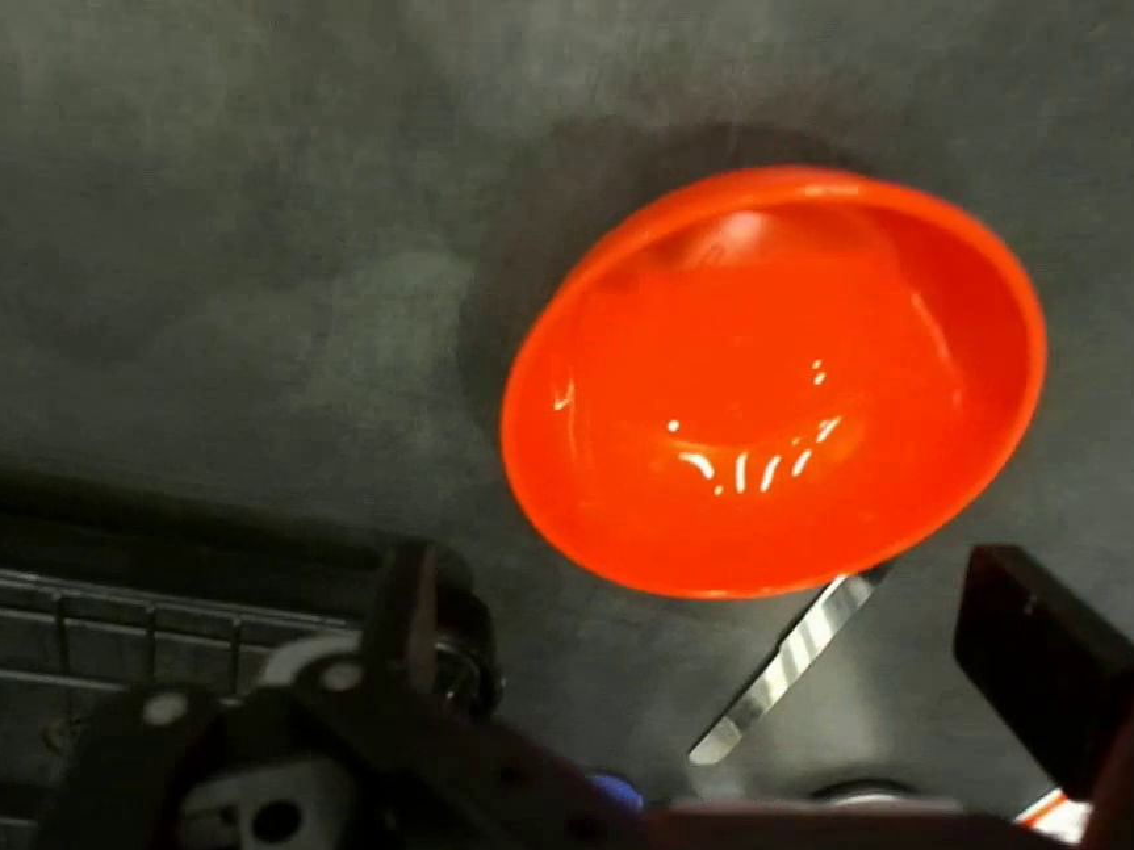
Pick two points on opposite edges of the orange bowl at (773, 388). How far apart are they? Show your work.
Real size ≈ 14.6 cm
Opposite edges: (506, 383), (1041, 383)
Size in the image = 1041 - 506 = 535 px
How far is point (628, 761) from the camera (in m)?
0.444
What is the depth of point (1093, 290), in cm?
28.8
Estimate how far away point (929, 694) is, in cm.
41.5
